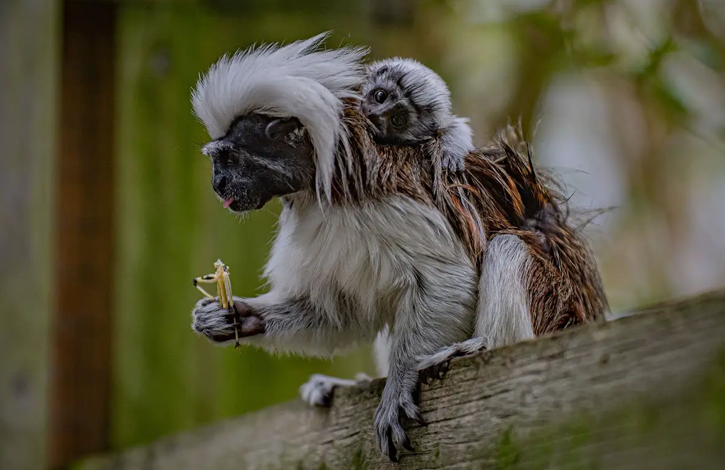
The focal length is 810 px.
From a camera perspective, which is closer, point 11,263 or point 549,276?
point 549,276

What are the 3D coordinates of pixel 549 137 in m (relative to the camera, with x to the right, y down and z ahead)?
(1.02, -0.53, 4.44)

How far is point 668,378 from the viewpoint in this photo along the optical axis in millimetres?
1457

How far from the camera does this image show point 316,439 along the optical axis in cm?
267

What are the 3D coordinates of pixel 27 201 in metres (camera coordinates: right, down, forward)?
(-1.44, -0.15, 3.50)

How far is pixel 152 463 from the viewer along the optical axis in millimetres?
3352

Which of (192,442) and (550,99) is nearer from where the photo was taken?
(192,442)

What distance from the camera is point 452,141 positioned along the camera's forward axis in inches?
101

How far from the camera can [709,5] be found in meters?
3.90

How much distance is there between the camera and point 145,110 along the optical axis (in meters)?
3.57

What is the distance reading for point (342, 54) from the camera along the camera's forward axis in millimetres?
2647

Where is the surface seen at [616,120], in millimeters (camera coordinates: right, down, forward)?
(1782, -803, 5706)

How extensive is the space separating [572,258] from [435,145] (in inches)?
23.8

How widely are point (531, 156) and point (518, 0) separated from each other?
1.96 meters

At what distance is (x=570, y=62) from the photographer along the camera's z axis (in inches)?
163

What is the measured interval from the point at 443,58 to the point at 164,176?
6.03 ft

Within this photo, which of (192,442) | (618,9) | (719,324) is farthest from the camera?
(618,9)

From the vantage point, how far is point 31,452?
11.4ft

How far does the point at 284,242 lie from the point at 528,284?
823 mm

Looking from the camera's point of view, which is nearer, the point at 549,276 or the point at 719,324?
the point at 719,324

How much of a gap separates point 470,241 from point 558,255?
0.36m

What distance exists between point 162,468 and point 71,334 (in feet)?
2.59

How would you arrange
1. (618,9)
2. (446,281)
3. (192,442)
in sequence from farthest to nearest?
(618,9)
(192,442)
(446,281)
